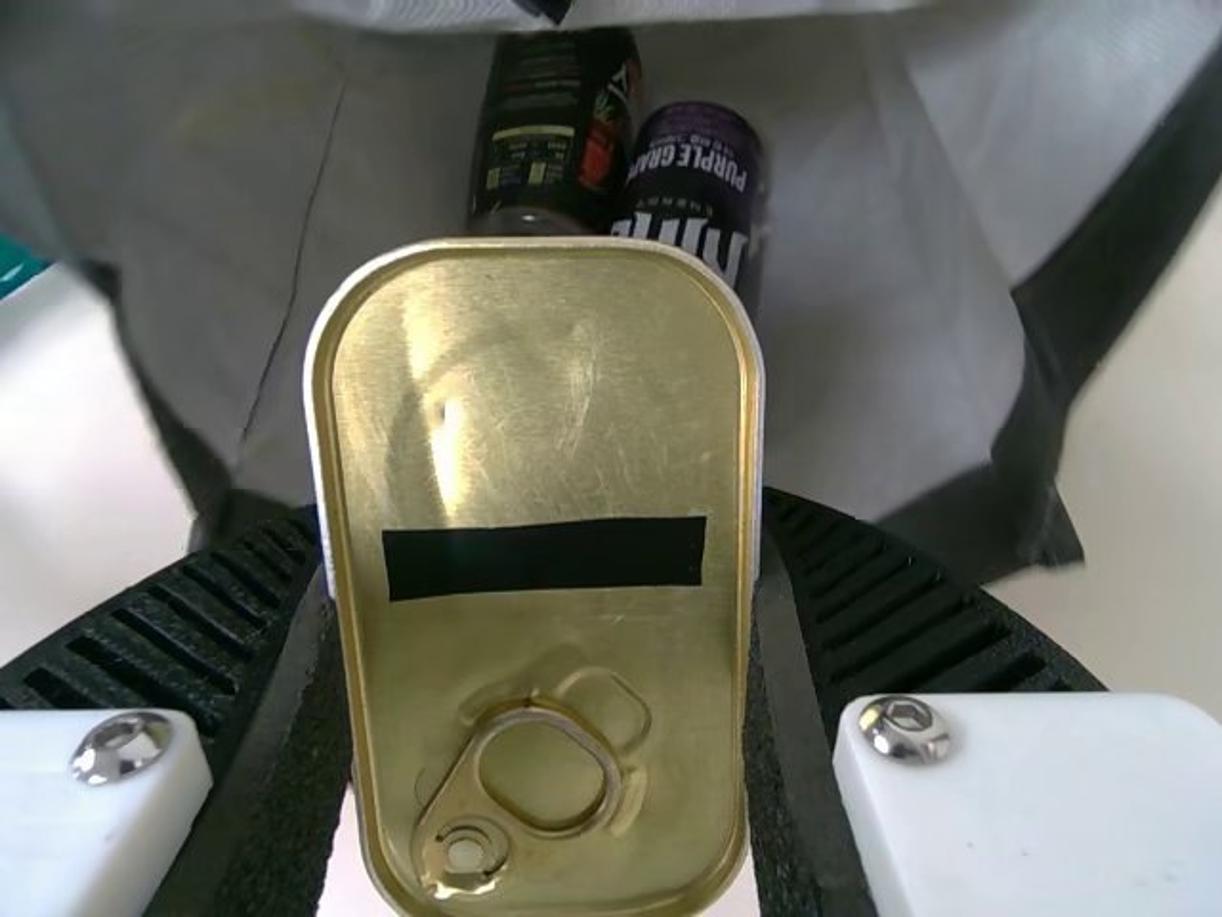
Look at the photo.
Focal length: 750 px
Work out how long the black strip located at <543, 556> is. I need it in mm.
roughly 40 mm
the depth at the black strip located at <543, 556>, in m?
roughly 0.095 m
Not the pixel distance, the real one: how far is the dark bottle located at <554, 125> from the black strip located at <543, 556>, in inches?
roughly 9.9 in
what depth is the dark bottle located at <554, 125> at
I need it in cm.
roughly 30.0 cm
